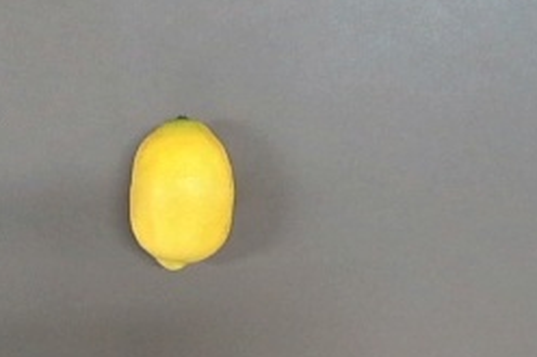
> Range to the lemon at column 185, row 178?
It's about 47.1 centimetres away.
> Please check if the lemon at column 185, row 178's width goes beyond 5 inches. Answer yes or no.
No
